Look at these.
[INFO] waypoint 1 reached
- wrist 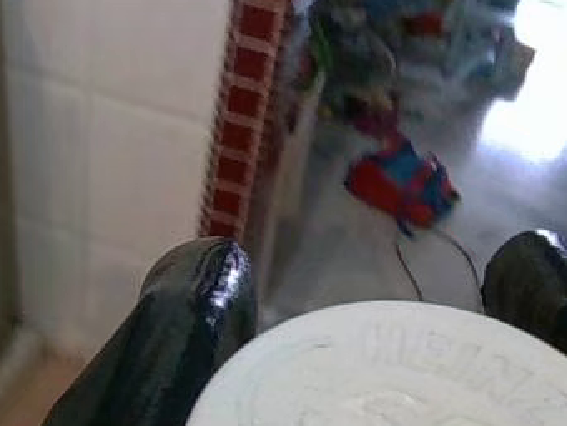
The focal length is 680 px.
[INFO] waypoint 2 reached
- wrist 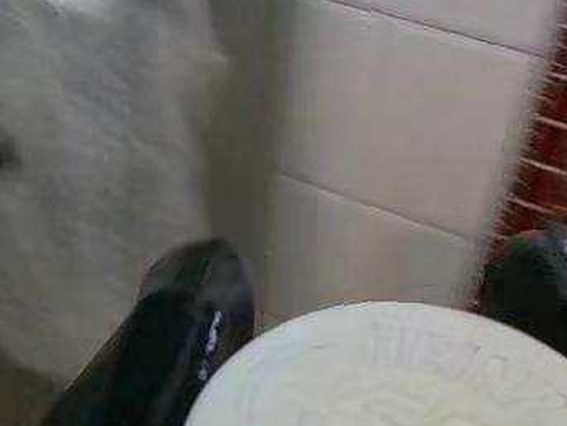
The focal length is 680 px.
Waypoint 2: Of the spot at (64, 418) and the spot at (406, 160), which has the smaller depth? the spot at (64, 418)
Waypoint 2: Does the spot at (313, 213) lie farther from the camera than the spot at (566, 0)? yes
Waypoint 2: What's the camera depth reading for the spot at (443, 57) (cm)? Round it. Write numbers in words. seventy-two centimetres
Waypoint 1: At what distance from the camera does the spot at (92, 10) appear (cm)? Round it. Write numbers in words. eighty-three centimetres
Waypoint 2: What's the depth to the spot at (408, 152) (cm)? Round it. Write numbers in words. seventy-eight centimetres
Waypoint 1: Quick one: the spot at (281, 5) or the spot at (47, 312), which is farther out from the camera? the spot at (47, 312)
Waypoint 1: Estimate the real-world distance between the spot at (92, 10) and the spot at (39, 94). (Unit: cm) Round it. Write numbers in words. fourteen centimetres
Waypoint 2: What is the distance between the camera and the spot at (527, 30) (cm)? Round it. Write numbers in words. sixty-seven centimetres
